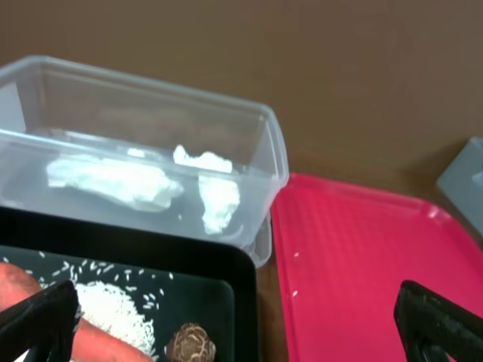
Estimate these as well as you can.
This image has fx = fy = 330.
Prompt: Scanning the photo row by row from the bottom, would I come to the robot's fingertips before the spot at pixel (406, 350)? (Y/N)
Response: N.

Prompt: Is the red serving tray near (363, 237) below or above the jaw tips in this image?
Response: Above.

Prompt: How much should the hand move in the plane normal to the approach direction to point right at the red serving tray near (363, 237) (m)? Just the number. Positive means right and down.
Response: (0.163, 0.182)

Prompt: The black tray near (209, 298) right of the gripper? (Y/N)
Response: N.

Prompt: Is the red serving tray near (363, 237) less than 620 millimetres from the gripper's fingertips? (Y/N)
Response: Y.

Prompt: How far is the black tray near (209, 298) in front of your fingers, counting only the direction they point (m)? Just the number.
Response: 0.153

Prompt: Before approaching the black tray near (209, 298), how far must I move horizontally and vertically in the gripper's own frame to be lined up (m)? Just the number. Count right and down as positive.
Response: (-0.028, 0.157)

